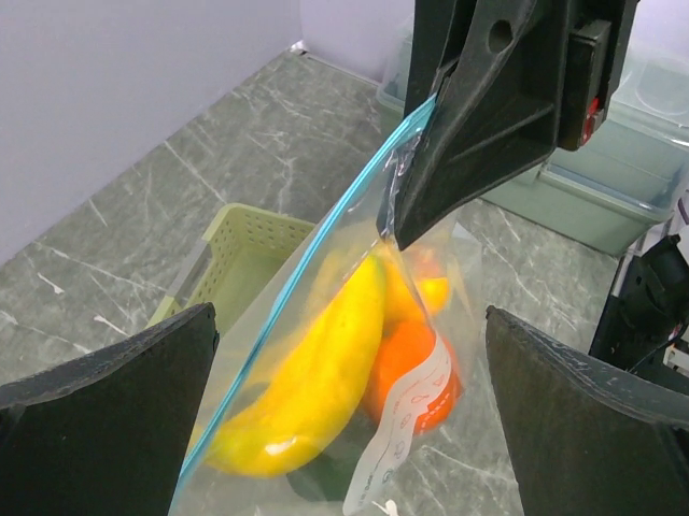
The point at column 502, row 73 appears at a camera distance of 16 cm.
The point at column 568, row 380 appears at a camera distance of 9 cm.
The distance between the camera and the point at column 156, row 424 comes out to 11 cm.
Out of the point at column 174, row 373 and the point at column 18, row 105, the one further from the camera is the point at column 18, row 105.
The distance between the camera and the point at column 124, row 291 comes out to 61 cm.
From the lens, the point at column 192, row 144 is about 76 cm away.
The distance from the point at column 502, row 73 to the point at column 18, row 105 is 60 cm.
